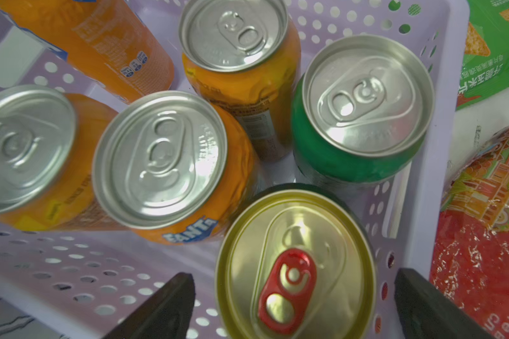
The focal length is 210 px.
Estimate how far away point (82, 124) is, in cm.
10.0
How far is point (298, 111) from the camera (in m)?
0.100
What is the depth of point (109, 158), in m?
0.090
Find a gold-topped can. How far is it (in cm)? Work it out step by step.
Position in the image: (292, 254)
Edges: (217, 261), (374, 261)
Apparent span = 374 - 217 = 157 px
Physical span ~ 5.8 cm
Distance = focal length * physical span / apparent span = 210 * 5.8 / 157 = 7.8 cm
